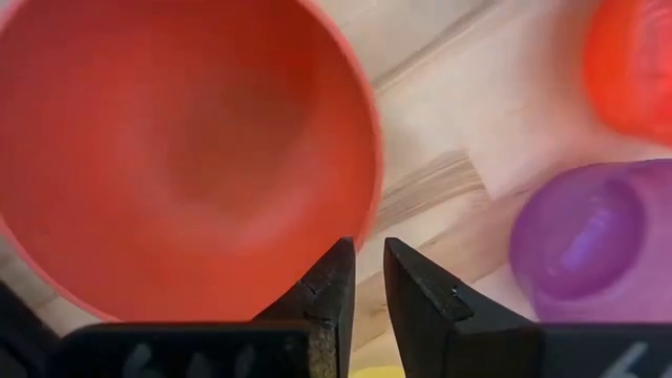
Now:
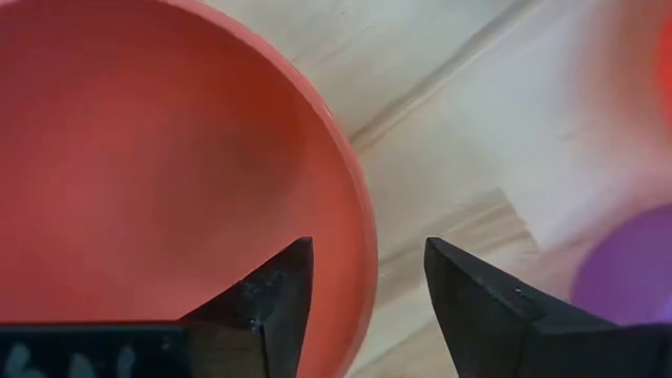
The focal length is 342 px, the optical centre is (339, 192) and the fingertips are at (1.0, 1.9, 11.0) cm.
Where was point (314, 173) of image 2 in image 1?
[328, 117]
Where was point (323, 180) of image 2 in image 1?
[339, 122]
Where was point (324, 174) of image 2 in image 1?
[340, 118]
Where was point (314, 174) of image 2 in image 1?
[328, 118]
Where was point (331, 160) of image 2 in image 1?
[348, 105]
